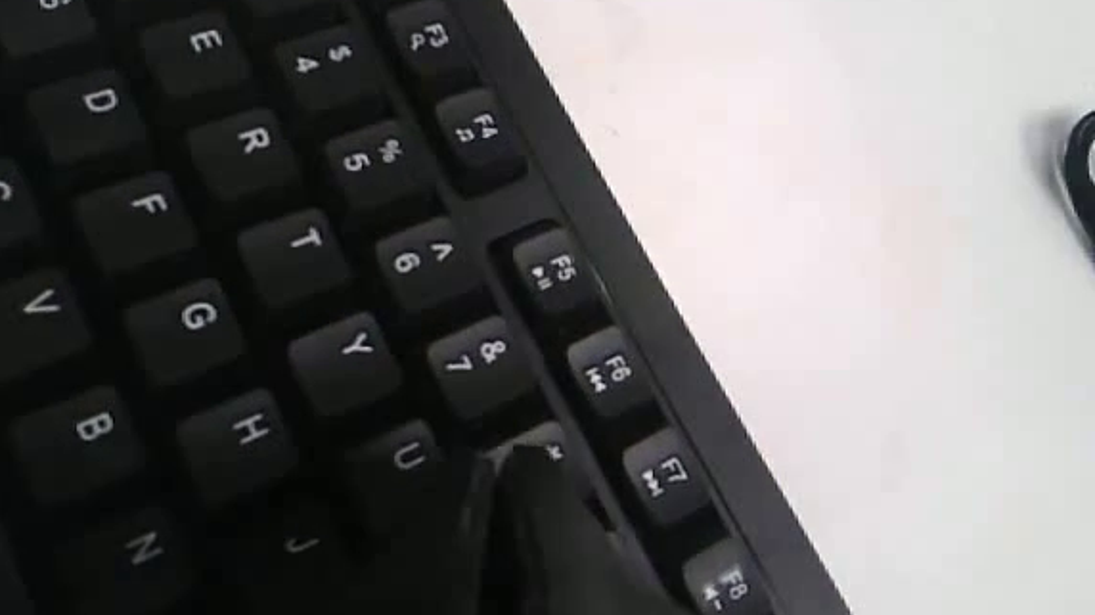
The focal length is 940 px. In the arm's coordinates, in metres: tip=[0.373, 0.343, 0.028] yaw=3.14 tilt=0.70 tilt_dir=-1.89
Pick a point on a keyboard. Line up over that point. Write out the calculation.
Keyboard: at (249, 232)
Where the gripper would land: (452, 568)
Gap right in the image: about -0.033 m
Gap up in the image: about 0.050 m
Image right, in the arm's axes = (cos(yaw), sin(yaw)) = (cos(3.14), sin(3.14)) = (-1.000, 0.002)
Image up, in the arm's axes = (-sin(yaw), cos(yaw)) = (-0.002, -1.000)
Move = gap right * image right + gap up * image up = -0.033 * (-1.000, 0.002) + 0.050 * (-0.002, -1.000) = (0.033, -0.050) m
Goal = tip + move = (0.373, 0.343) + (0.033, -0.050) = (0.406, 0.293) m
Distance to move = sqrt(0.033^2 + (-0.050)^2) = 0.060 m
Lined up before the move (within 0.02 m)? 0.060 >= 0.02, so no
